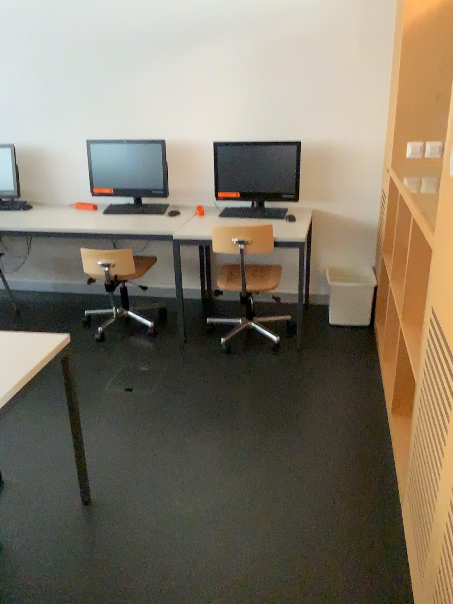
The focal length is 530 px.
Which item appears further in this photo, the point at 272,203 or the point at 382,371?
the point at 272,203

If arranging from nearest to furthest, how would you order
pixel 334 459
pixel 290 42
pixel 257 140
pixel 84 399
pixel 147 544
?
pixel 147 544 < pixel 334 459 < pixel 84 399 < pixel 290 42 < pixel 257 140

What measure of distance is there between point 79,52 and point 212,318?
2.08 meters

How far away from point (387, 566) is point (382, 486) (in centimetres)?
41

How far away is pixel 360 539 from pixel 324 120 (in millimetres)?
2655

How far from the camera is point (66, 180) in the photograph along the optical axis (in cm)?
407

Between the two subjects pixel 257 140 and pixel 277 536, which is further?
pixel 257 140

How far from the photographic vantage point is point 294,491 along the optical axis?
2182mm

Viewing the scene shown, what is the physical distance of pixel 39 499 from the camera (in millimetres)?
2176

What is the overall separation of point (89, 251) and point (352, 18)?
90.2 inches

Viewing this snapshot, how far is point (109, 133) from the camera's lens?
3888mm

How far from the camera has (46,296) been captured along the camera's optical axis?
4.27m

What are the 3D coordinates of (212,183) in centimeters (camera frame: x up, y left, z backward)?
(85, 10, -381)

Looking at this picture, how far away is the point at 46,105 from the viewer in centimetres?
391

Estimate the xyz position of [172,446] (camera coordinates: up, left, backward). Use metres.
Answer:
(-0.67, 0.25, -2.48)

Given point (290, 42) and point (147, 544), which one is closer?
point (147, 544)

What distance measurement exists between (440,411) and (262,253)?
1.85m

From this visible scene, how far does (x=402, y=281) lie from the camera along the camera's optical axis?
8.63 ft

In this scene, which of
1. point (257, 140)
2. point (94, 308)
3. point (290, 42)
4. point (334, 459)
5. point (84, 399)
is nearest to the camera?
point (334, 459)

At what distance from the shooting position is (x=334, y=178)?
12.2 feet

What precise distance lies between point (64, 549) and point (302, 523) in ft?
2.88

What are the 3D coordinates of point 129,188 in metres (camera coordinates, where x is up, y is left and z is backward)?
(0.82, 0.70, -3.86)

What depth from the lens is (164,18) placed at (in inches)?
139
